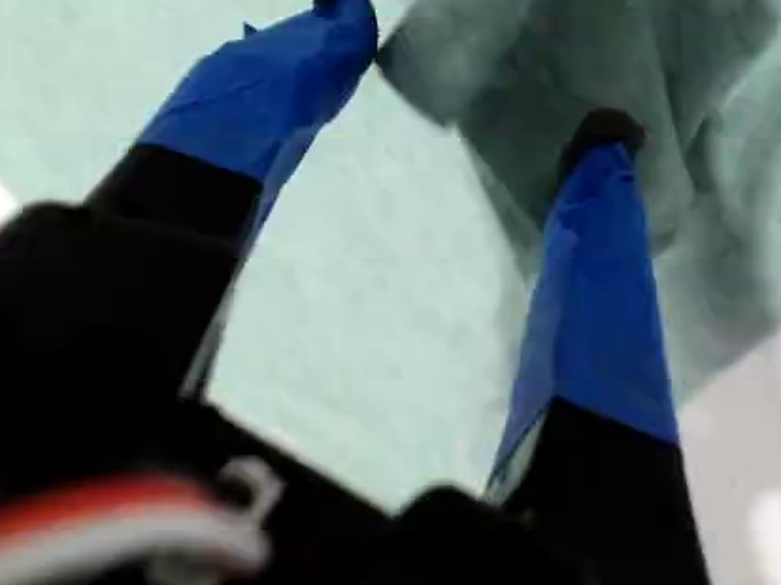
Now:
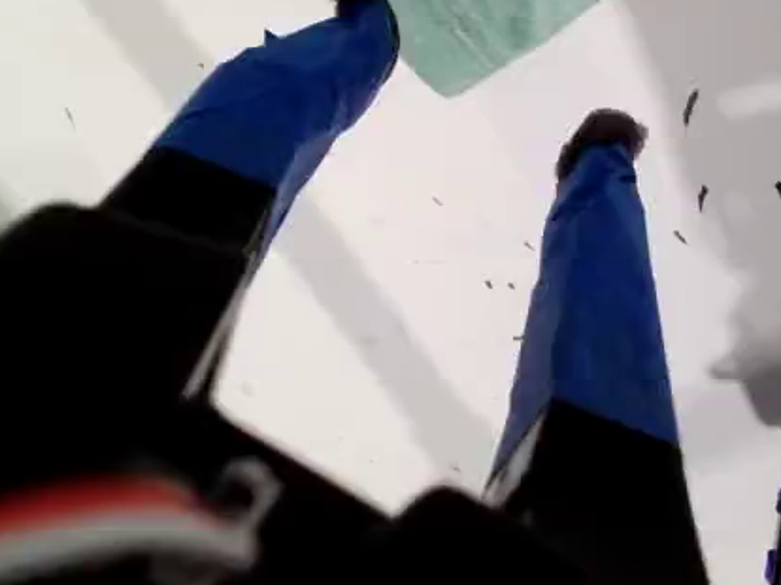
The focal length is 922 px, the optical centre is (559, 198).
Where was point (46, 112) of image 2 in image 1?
out of view
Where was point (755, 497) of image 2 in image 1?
out of view
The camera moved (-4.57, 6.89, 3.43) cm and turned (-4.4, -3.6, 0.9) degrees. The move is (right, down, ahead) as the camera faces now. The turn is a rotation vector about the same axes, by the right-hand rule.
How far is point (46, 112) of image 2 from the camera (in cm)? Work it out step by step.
In image 1: out of view, so can't triangulate
Depth by eye ≈ 34.3 cm
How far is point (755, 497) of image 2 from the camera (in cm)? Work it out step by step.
In image 1: out of view, so can't triangulate
Depth by eye ≈ 33.9 cm
